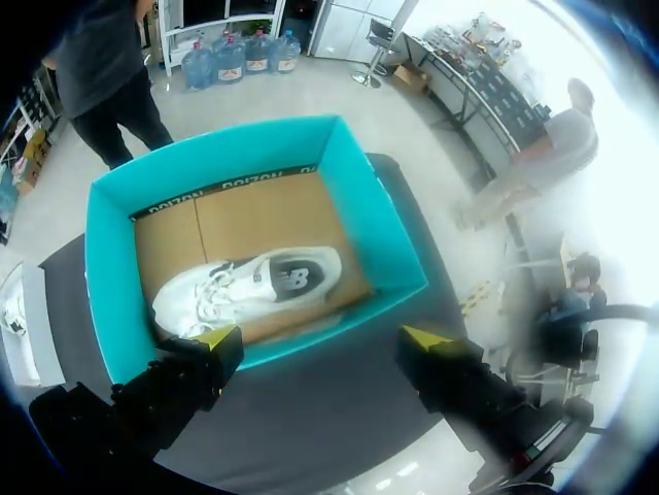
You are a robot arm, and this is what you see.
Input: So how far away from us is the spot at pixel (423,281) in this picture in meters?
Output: About 0.254 m from the camera.
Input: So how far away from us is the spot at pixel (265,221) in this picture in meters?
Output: About 0.376 m from the camera.
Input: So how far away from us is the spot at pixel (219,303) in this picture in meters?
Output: About 0.246 m from the camera.
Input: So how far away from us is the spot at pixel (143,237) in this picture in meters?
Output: About 0.303 m from the camera.
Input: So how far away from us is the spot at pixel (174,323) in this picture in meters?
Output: About 0.246 m from the camera.
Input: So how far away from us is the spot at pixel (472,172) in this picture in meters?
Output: About 1.947 m from the camera.
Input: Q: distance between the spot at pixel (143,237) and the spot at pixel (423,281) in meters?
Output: Close to 0.468 m.
